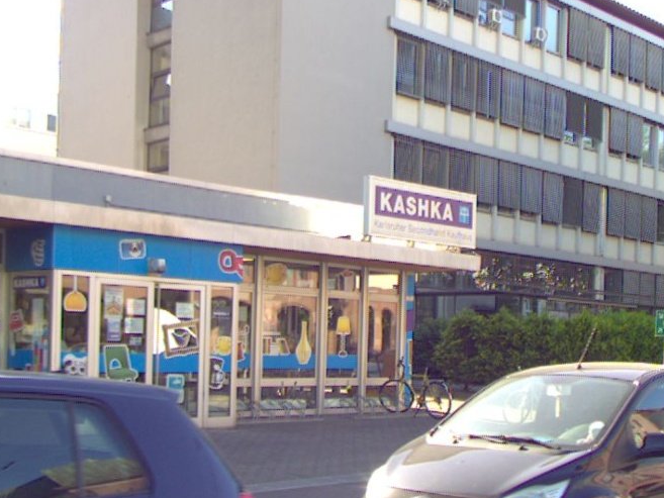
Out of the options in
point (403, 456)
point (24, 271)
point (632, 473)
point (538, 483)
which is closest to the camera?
point (538, 483)

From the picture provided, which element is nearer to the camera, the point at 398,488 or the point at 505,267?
the point at 398,488

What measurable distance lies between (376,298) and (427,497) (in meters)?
15.2

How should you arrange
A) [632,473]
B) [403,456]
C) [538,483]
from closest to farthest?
[538,483] < [632,473] < [403,456]

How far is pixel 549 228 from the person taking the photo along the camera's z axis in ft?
132

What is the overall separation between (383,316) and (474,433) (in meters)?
13.6

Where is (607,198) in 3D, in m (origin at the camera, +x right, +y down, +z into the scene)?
(11.65, -1.99, 43.15)

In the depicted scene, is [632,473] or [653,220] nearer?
[632,473]

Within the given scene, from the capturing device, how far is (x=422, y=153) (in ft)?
114

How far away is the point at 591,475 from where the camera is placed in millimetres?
5737

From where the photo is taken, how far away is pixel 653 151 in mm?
46615

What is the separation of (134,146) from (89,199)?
21307mm

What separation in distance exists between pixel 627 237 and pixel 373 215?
29.3 metres

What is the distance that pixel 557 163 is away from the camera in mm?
40344

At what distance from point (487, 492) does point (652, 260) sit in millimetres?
41956

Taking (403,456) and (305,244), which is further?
(305,244)

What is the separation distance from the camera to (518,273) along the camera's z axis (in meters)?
38.5

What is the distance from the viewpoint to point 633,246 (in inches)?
1763

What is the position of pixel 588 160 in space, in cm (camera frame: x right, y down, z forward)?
(1064, -347, 4249)

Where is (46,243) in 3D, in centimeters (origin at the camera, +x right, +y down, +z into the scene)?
(-382, -6, 1342)

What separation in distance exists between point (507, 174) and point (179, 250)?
82.7ft

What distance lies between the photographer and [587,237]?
139ft

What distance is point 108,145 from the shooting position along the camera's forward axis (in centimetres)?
3723
